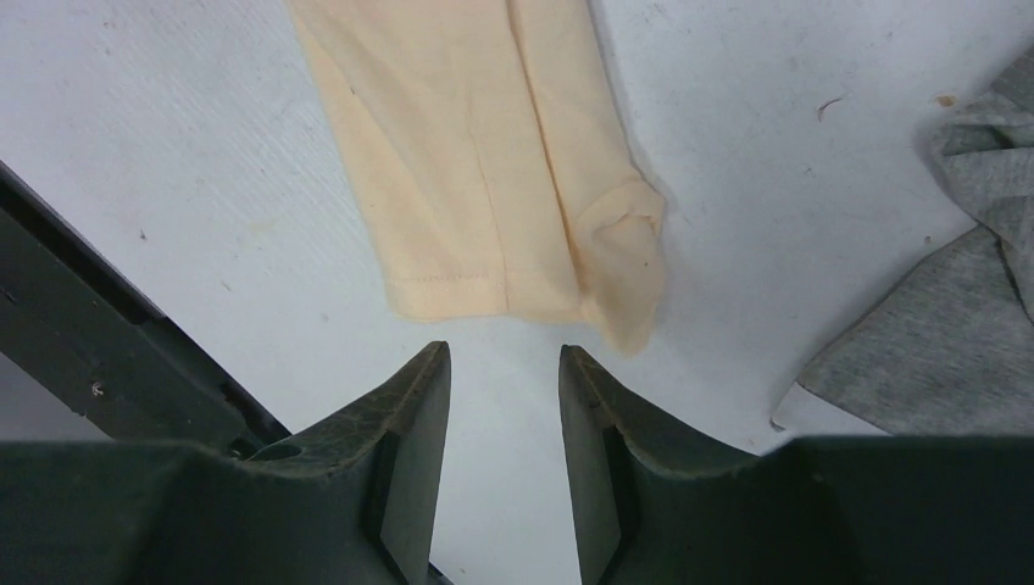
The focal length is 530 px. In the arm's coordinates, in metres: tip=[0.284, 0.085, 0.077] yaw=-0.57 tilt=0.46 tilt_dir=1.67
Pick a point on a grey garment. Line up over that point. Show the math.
Grey garment: pixel (924, 371)
Going straight down, the gripper lands at: (554, 259)
Error right in the image ≈ 0.131 m
Error up in the image ≈ -0.021 m
Image right, in the arm's axes = (cos(yaw), sin(yaw)) = (cos(-0.57), sin(-0.57)) = (0.842, -0.540)
Image up, in the arm's axes = (-sin(yaw), cos(yaw)) = (0.540, 0.842)
Move = error right × image right + error up × image up = 0.131 × (0.842, -0.540) + (-0.021) × (0.540, 0.842) = (0.099, -0.088) m
Target = tip + move = (0.284, 0.085) + (0.099, -0.088) = (0.383, -0.003) m
Distance to move = √(0.099² + (-0.088)²) = 0.132 m
Lined up before moving (within 0.02 m)? 0.132 ≥ 0.02, so no
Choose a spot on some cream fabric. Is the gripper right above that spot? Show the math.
Cream fabric: pixel (511, 207)
Going straight down, the gripper lands at: (554, 259)
Error right in the image ≈ -0.018 m
Error up in the image ≈ 0.018 m
Image right, in the arm's axes = (cos(yaw), sin(yaw)) = (cos(-0.57), sin(-0.57)) = (0.842, -0.540)
Image up, in the arm's axes = (-sin(yaw), cos(yaw)) = (0.540, 0.842)
Move = error right × image right + error up × image up = -0.018 × (0.842, -0.540) + 0.018 × (0.540, 0.842) = (-0.005, 0.025) m
Target = tip + move = (0.284, 0.085) + (-0.005, 0.025) = (0.279, 0.110) m
Distance to move = √((-0.005)² + 0.025²) = 0.025 m
Lined up (within 0.02 m)? 0.025 ≥ 0.02, so no
